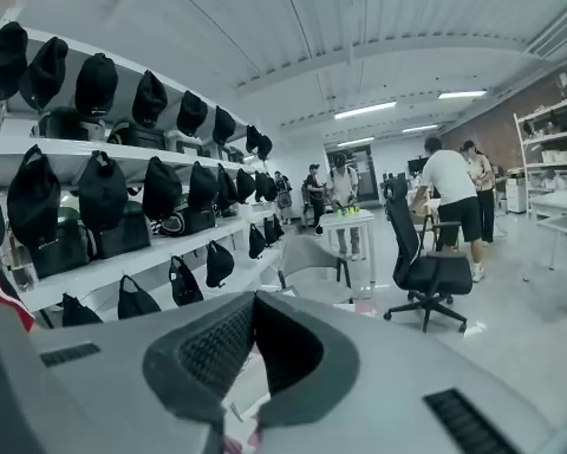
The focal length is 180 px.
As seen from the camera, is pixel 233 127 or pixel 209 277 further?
pixel 233 127

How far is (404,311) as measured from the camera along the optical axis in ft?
4.700

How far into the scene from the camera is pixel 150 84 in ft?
1.512

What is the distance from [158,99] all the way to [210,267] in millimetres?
800

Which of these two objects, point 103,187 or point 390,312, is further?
point 390,312

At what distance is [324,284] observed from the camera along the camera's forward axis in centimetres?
135.8

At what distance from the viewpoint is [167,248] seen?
2.091 feet

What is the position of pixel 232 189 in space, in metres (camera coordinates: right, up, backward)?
(-0.300, 0.217, -0.998)

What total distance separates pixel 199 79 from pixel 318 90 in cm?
201.1

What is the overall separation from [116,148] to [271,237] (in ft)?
4.108

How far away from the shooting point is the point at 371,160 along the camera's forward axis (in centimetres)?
453.5

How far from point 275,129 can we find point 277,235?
3342 mm

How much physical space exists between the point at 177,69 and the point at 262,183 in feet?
5.886

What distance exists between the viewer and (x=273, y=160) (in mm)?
4629

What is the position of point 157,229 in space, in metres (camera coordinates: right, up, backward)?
(-0.810, -0.037, -0.989)

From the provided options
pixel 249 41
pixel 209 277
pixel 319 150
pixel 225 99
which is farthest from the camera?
pixel 319 150

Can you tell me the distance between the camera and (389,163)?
443.3 centimetres

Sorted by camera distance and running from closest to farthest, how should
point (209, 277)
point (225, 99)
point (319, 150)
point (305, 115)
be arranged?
point (209, 277) < point (225, 99) < point (305, 115) < point (319, 150)

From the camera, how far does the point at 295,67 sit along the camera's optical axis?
1816 millimetres

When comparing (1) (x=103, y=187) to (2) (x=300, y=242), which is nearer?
(1) (x=103, y=187)

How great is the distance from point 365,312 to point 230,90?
2961mm

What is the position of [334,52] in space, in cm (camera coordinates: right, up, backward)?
(74.3, 214.9, -163.2)

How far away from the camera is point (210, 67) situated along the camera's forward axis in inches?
61.19
